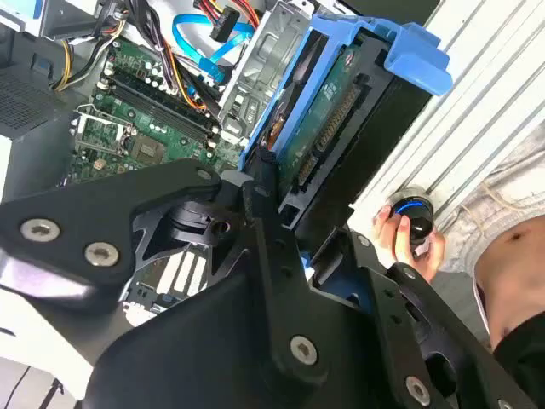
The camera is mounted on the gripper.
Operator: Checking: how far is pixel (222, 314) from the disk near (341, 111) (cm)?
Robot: 8 cm
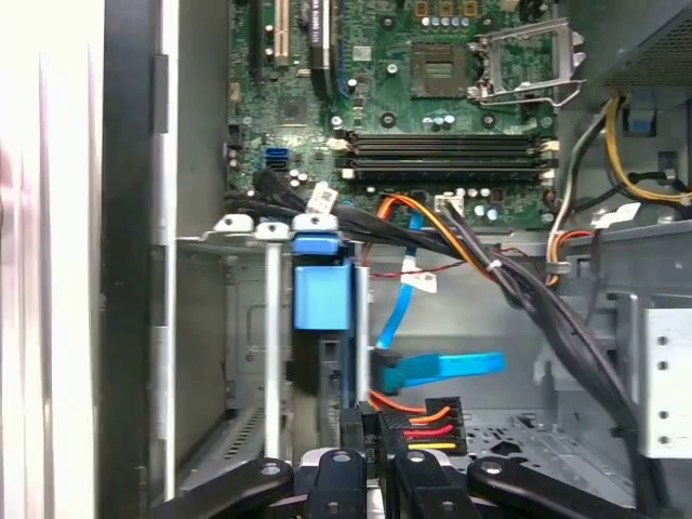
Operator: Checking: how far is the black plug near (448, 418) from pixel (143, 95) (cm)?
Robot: 18 cm
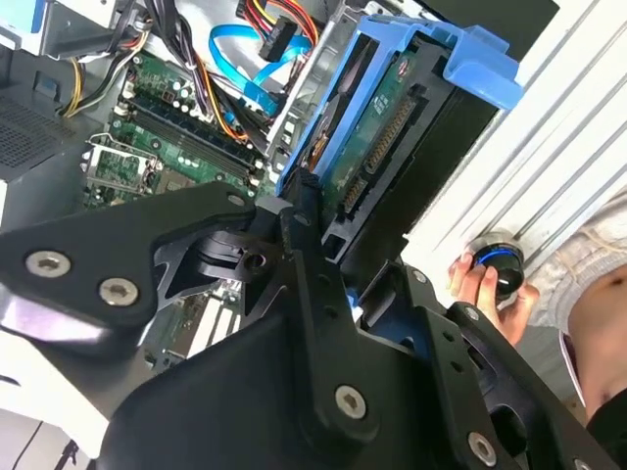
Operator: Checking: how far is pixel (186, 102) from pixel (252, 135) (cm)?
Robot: 10 cm
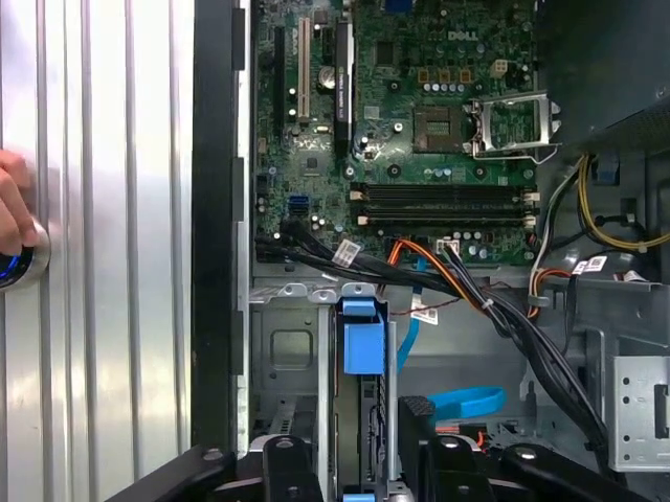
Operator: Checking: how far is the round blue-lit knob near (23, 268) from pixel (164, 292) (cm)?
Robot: 12 cm
